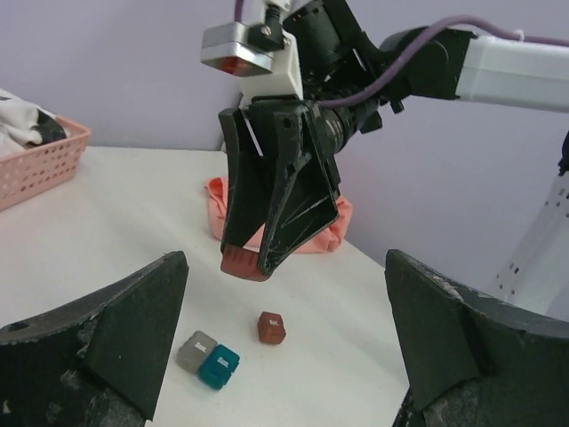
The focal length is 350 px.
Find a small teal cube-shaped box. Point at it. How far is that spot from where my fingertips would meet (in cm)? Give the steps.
Where the fingertips would meet: pixel (284, 257), depth ≈ 14.9 cm
Small teal cube-shaped box: pixel (220, 365), depth ≈ 34.8 cm
Forward = object depth - fingertip depth = 34.8 - 14.9 = 19.9 cm
Right of the fingertips ≈ -6.8 cm
Down from the fingertips ≈ 13.4 cm
Total distance = √(forward² + right² + down²) = √(19.9² + (-6.8)² + 13.4²) = 24.9 cm
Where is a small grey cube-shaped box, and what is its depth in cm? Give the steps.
Pixel: (194, 351)
Edge pixels: (184, 343), (205, 358)
Size in pixels = √((205 - 184)² + (358 - 343)²) = 26 px
True size ≈ 2.7 cm
Depth = focal length × true size / size in pixels = 350 × 2.7 / 26 = 36.3 cm
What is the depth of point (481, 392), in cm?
7.5
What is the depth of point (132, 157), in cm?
71.1
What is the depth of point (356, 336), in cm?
52.6
